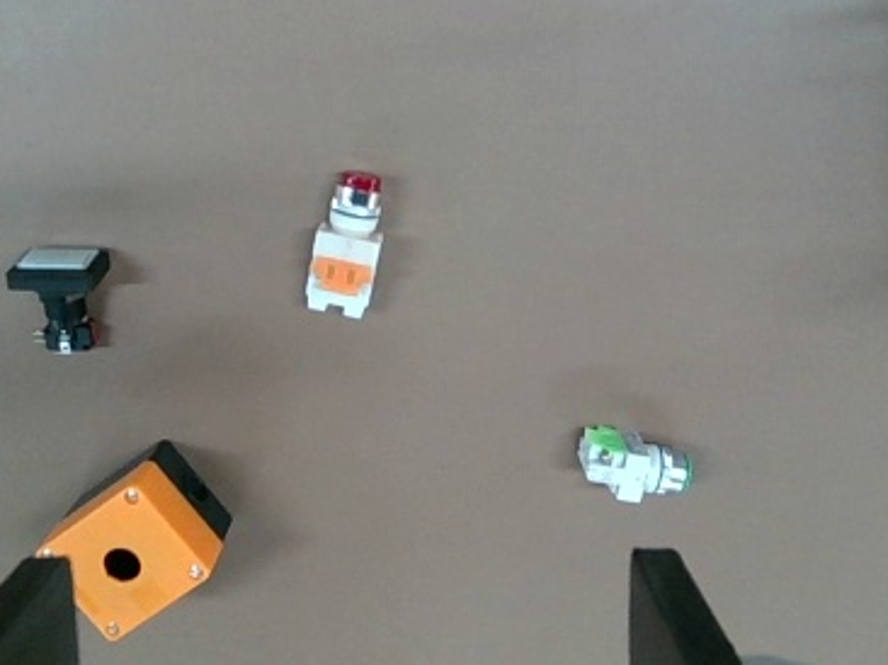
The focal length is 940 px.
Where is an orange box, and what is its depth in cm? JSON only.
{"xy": [144, 537], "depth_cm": 53.6}
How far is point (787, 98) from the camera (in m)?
0.536
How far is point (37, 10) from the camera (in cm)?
53.4
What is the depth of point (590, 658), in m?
0.618
